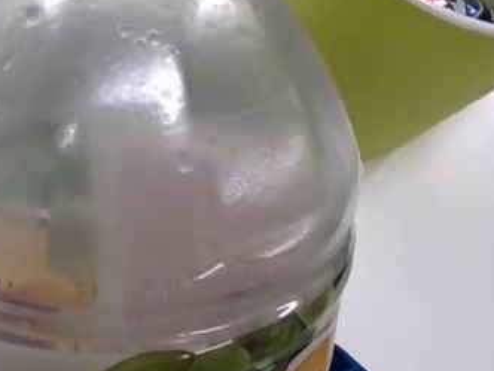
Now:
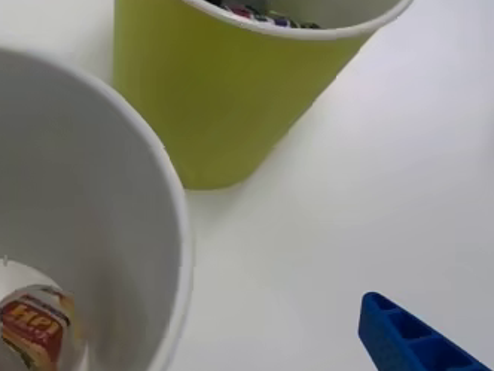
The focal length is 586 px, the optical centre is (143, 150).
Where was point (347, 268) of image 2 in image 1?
[478, 268]
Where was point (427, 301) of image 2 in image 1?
out of view
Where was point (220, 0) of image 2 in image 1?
out of view
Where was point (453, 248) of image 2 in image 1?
out of view
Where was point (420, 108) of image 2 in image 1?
out of view
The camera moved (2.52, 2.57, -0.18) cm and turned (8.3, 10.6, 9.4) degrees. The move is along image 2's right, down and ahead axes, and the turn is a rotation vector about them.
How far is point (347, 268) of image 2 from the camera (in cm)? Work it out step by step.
Same point in image 1: (478, 268)
Lens distortion: small
Corrected for the turn = (478, 268) rotated by (-8.3, -10.6, -9.4) degrees = (375, 299)
Shift in y = 299 - 268 = 31 px
Pixels from centre = 299 - 150 = 149 px
Depth = (focal length * move down - pixels from centre * move ahead) / shift = (586 * 2.57 - 149 * (-0.18)) / 31 = (1506.02 - (-26.82)) / 31 = 1532.84 / 31 = 49.4 cm
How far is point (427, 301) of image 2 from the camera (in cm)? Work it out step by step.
Same point in image 1: out of view, so can't triangulate
Estimated depth ~ 49.4 cm
